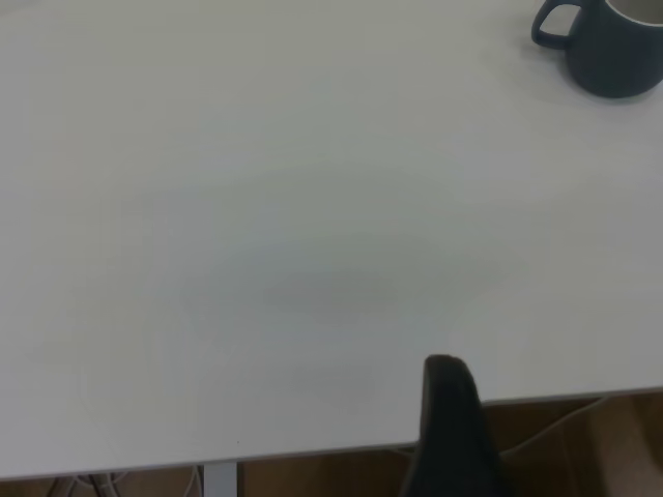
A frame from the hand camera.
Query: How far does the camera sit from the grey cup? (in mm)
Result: around 518 mm
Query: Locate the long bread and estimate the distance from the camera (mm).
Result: not in the image
